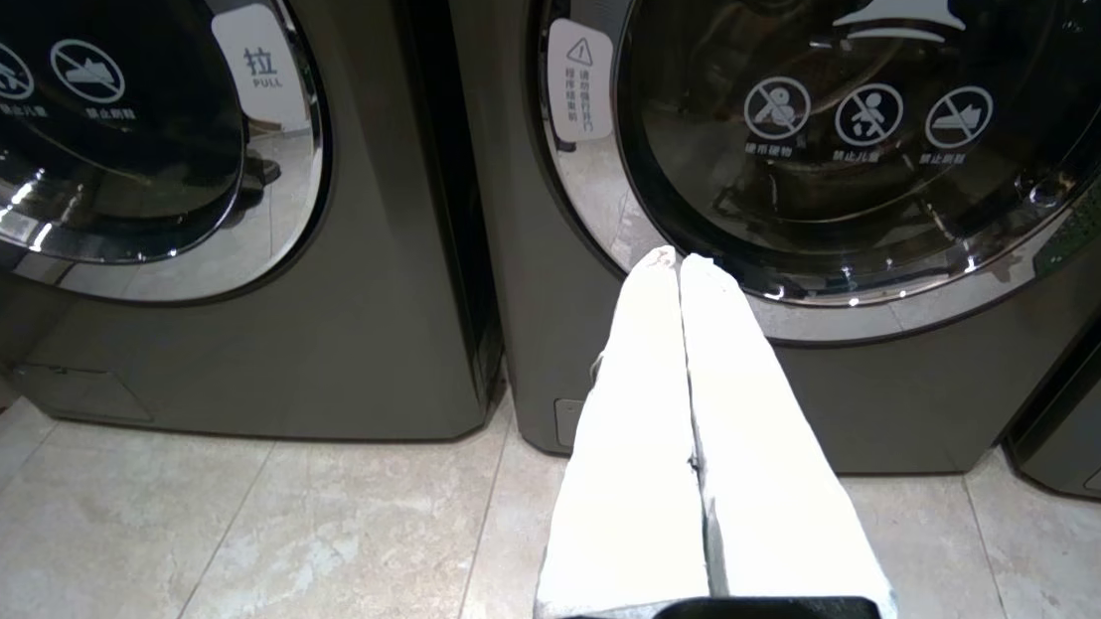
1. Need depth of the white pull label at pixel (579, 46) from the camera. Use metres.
0.493 m
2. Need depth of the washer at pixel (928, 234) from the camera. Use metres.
0.610 m
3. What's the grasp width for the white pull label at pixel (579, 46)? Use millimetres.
50 mm
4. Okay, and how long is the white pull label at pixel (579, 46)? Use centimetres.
9.0 cm
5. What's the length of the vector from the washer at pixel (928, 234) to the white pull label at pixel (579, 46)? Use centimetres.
36.3 cm
